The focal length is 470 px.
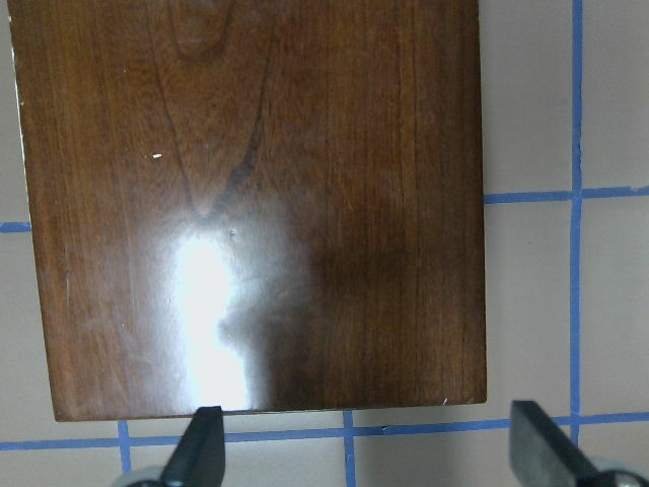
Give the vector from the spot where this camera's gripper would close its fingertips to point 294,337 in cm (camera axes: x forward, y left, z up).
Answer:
(11.6, 3.2, 0.3)

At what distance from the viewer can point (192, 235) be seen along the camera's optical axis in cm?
27.0

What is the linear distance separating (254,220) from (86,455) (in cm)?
40.3

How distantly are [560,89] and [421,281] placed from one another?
0.32 m

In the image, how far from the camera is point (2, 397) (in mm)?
503

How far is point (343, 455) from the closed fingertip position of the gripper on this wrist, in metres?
0.38

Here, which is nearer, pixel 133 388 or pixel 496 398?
pixel 133 388

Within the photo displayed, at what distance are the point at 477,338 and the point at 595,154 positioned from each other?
30.8cm

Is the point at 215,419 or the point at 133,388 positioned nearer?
the point at 215,419

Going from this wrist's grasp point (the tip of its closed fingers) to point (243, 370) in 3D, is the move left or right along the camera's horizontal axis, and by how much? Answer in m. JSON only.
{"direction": "left", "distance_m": 0.062}

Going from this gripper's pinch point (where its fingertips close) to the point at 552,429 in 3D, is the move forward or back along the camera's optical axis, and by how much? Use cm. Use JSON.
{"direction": "back", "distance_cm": 3.5}

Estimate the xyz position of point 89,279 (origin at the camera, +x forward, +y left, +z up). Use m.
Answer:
(0.272, 0.138, -0.020)

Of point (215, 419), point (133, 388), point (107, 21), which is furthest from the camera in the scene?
point (133, 388)

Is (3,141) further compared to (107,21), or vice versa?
(3,141)

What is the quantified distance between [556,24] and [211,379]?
45.5 centimetres

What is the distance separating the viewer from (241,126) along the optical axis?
26.4cm

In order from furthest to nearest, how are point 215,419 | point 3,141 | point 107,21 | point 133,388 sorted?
point 3,141
point 133,388
point 107,21
point 215,419

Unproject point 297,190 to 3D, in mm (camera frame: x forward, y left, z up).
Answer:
(268, 17, 31)

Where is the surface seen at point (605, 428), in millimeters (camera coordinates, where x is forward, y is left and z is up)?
(504, -300, -197)

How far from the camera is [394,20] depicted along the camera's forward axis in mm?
258

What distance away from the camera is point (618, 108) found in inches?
18.49

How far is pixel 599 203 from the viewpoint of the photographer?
0.48 meters

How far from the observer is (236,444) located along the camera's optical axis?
50.6 centimetres

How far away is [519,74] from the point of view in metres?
0.47

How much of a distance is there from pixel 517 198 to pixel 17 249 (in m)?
0.52

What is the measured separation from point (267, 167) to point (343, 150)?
0.145 ft

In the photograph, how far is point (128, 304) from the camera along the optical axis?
0.27 meters
